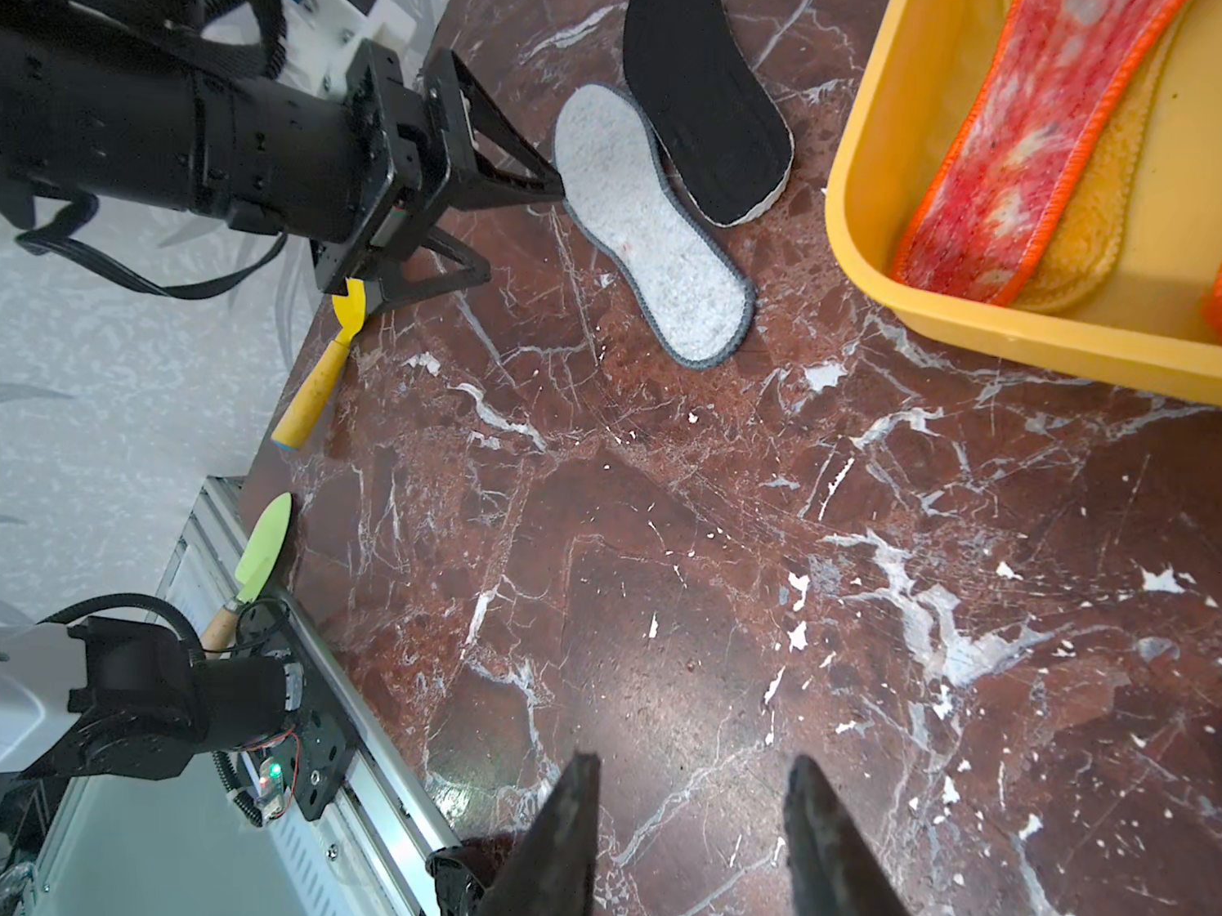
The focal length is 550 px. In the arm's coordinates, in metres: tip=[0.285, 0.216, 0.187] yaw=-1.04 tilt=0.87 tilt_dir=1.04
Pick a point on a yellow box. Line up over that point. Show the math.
Yellow box: pixel (1137, 339)
Spot straight below the gripper: (888, 686)
Error right in the picture ≈ 0.093 m
Error up in the picture ≈ 0.101 m
Picture right, in the arm's axes = (cos(yaw), sin(yaw)) = (cos(-1.04), sin(-1.04)) = (0.506, -0.862)
Picture up, in the arm's axes = (-sin(yaw), cos(yaw)) = (0.862, 0.506)
Move = error right · picture right + error up · picture up = 0.093 · (0.506, -0.862) + 0.101 · (0.862, 0.506) = (0.134, -0.029) m
New position = tip + move = (0.285, 0.216) + (0.134, -0.029) = (0.419, 0.187) m
Length of the move = √(0.134² + (-0.029)²) = 0.137 m
Lined up before moving (within 0.02 m)? 0.137 ≥ 0.02, so no
